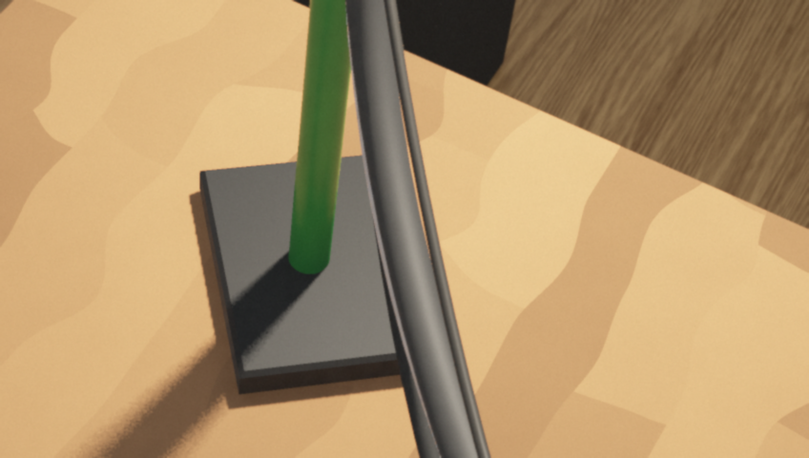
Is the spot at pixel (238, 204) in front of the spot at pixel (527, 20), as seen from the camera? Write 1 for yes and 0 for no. 1
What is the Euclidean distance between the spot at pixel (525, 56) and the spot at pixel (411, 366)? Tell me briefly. Just about 5.3 ft.
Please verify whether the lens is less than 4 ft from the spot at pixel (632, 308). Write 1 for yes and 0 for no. 1
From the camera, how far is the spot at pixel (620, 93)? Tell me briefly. About 7.0 ft.
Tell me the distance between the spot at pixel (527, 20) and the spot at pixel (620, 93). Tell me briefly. Straight line: 0.5 ft.
